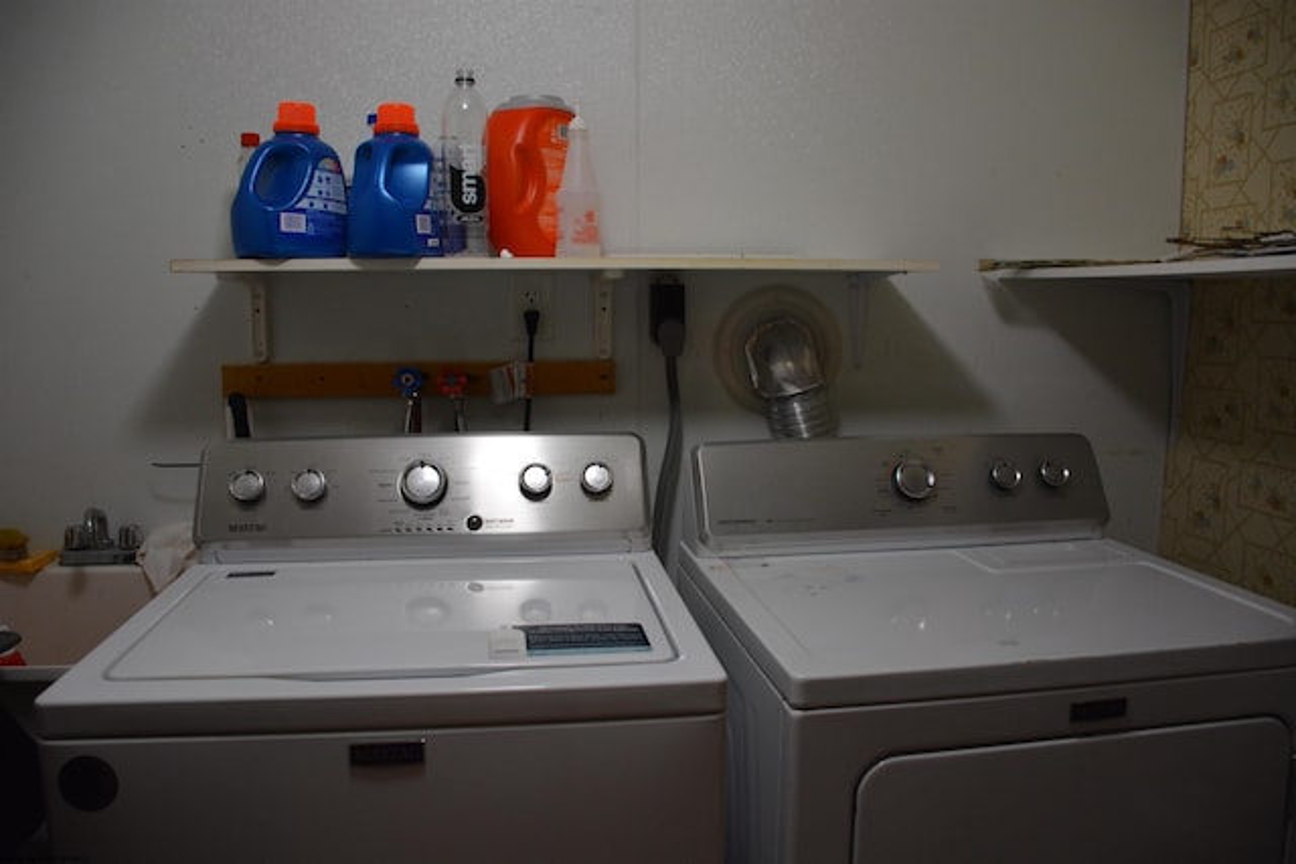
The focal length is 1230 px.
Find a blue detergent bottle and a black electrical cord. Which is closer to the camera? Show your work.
Blue detergent bottle: pixel (292, 193), depth: about 180.0 cm
Black electrical cord: pixel (673, 436), depth: about 211.7 cm
Comparison: 180.0 < 211.7
Closer to the camera: blue detergent bottle
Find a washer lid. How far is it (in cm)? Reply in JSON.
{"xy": [397, 620], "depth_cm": 155.9}
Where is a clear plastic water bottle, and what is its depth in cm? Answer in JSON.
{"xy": [464, 166], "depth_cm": 186.2}
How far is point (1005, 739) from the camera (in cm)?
148.1
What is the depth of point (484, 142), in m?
1.903
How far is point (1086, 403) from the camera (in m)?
2.275
